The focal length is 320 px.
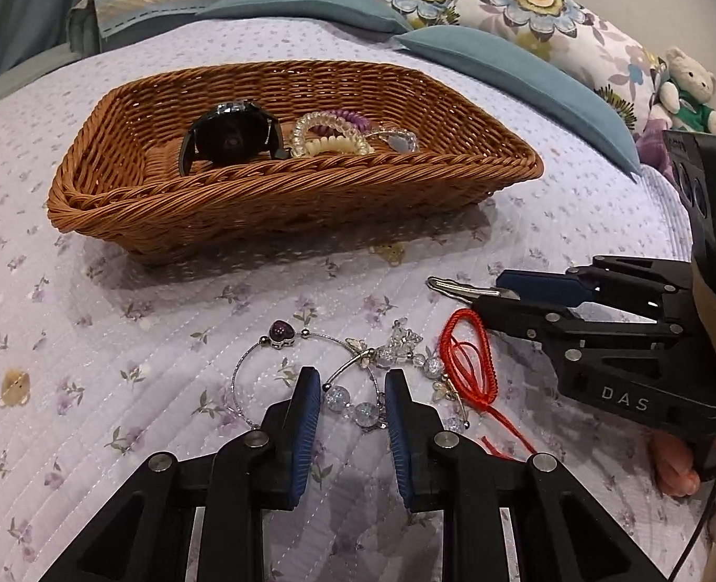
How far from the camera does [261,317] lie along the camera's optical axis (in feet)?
0.449

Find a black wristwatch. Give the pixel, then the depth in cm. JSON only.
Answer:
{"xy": [231, 137], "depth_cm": 16.0}

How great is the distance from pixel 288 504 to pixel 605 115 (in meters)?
0.851

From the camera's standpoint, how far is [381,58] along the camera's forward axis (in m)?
0.521

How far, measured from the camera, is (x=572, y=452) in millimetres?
121

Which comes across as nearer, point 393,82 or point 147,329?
point 147,329

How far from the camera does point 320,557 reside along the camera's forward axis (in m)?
0.081

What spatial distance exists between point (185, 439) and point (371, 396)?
0.075m

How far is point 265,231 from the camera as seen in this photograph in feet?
0.518

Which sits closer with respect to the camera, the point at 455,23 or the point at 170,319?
the point at 170,319

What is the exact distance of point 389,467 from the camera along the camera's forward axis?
107mm

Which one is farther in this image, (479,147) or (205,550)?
(479,147)

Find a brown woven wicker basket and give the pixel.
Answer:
(278, 208)

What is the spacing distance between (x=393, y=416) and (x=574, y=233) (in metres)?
0.265

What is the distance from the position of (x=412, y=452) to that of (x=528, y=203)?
26.5 centimetres

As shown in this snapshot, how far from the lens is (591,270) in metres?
0.148

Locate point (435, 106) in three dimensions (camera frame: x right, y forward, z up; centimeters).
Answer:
(7.1, 25.2, 16.7)

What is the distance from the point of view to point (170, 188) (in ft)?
0.319

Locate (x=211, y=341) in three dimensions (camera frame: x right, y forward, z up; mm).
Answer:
(-60, 122, -21)
